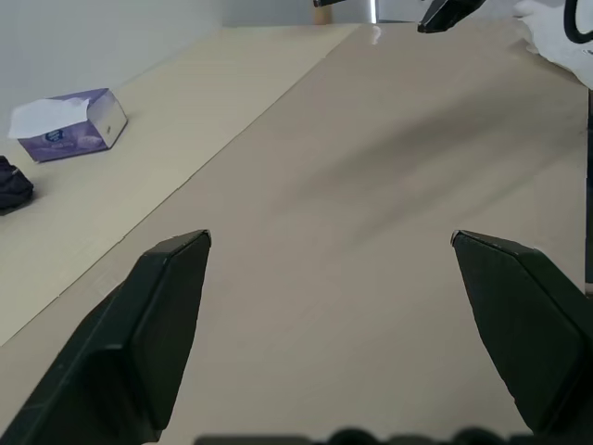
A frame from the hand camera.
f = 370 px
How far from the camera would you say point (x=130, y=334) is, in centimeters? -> I'd say 5.9 centimeters.
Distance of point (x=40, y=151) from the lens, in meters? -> 0.503 meters or so.
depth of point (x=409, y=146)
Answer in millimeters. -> Its depth is about 382 millimeters.
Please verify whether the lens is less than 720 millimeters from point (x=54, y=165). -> Yep
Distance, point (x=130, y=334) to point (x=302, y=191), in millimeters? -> Looks like 295 millimeters.
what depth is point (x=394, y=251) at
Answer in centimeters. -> Somewhere near 27.4 centimeters.
